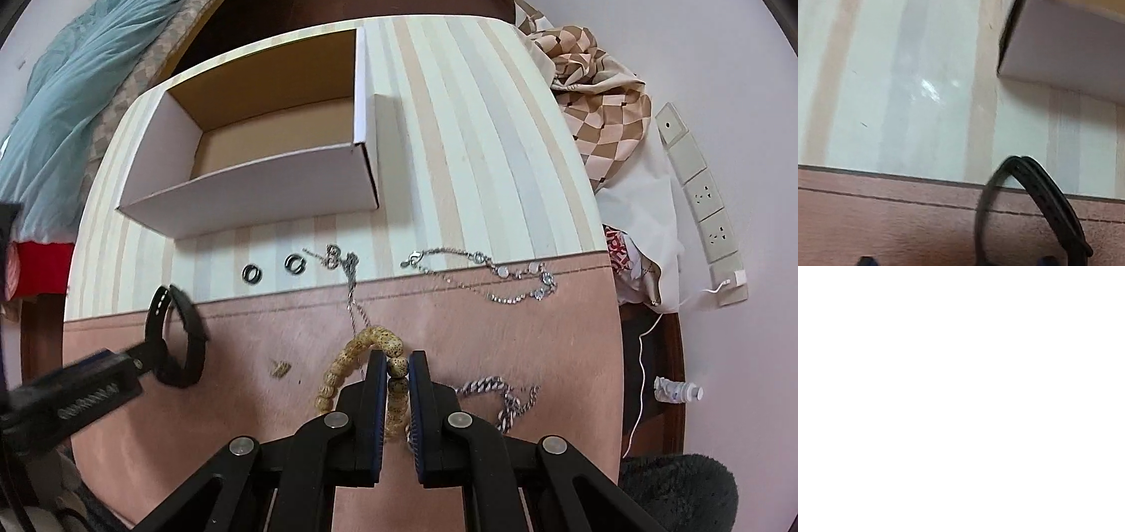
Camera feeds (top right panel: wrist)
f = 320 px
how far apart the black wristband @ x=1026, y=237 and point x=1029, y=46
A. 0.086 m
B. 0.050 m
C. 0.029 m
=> A.
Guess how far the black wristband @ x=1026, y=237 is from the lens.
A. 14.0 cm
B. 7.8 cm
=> A.
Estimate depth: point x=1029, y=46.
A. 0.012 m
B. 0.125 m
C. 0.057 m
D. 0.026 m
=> B.
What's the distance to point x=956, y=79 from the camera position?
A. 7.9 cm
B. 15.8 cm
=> B.
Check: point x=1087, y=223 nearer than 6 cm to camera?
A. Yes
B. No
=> B.
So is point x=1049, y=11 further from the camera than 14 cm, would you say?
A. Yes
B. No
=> B.
